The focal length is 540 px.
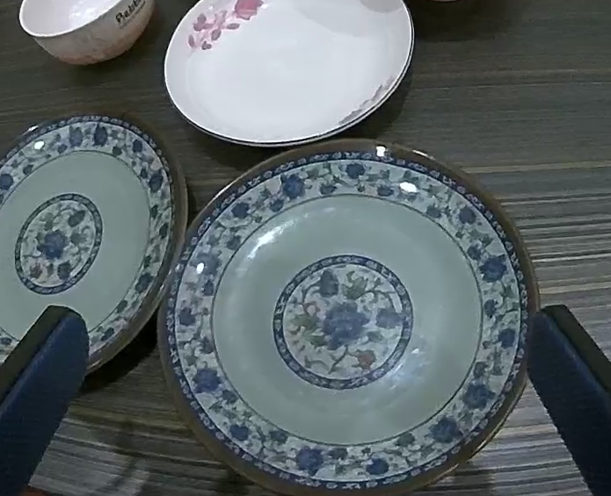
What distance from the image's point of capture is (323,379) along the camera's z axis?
0.274 meters

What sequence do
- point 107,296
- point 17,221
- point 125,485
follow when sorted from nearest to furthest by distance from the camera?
point 125,485
point 107,296
point 17,221

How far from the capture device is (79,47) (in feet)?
1.170

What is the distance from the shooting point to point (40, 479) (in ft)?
0.916

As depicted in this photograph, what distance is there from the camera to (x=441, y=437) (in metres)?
0.245

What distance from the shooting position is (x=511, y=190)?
0.301 meters

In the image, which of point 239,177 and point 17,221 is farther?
point 17,221

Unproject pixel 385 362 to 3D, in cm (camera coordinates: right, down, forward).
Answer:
(4.0, 5.9, 27.2)

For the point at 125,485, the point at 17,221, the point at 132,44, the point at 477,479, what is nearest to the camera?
the point at 477,479

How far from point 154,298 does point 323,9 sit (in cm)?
23.8

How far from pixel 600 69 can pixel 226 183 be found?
0.868 ft

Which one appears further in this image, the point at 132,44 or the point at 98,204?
the point at 132,44

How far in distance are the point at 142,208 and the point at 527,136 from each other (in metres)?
0.242

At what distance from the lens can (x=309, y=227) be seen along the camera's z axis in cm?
30.7

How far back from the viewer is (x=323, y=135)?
302 millimetres

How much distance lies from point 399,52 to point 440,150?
0.069m

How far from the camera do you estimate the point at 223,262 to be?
30.3 centimetres

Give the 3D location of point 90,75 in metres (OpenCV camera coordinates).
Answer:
(-0.176, -0.135, 0.400)

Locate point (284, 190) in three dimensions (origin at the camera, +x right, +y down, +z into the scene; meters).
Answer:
(-0.012, -0.033, 0.311)

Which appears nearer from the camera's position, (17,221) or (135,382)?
(135,382)

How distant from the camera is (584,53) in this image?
1.074 feet

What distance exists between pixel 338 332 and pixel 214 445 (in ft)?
0.283

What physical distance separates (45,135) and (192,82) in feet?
0.385
